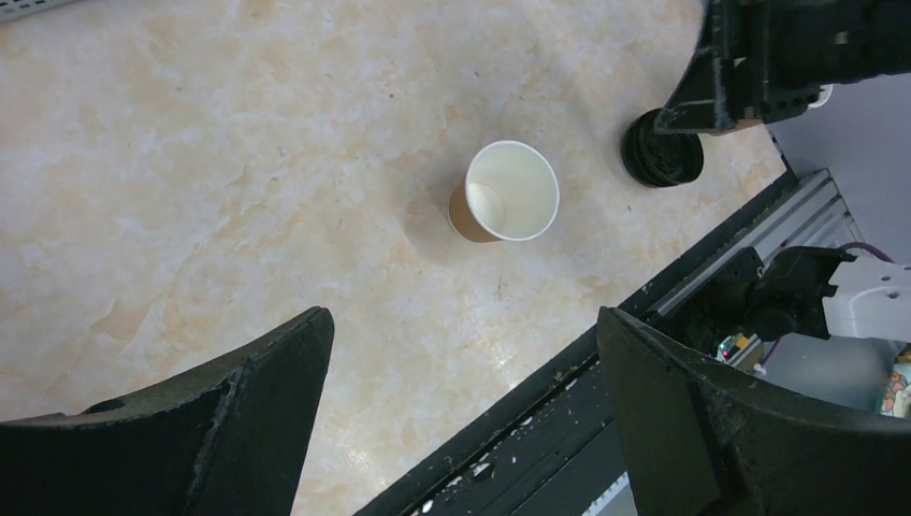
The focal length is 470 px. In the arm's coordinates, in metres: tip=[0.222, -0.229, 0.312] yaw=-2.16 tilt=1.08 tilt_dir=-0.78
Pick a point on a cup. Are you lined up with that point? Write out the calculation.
Cup: at (504, 199)
Where the gripper would land if it went straight down: (353, 334)
Gap right in the picture ≈ 0.146 m
Gap up in the picture ≈ 0.138 m
Picture right, in the arm's axes = (cos(yaw), sin(yaw)) = (cos(-2.16), sin(-2.16)) = (-0.556, -0.831)
Picture up, in the arm's axes = (-sin(yaw), cos(yaw)) = (0.831, -0.556)
Move = gap right × picture right + gap up × picture up = 0.146 × (-0.556, -0.831) + 0.138 × (0.831, -0.556) = (0.034, -0.198) m
New position = tip + move = (0.222, -0.229) + (0.034, -0.198) = (0.256, -0.427) m
Distance to move = √(0.034² + (-0.198)²) = 0.201 m
Lined up (within 0.02 m)? 0.201 ≥ 0.02, so no
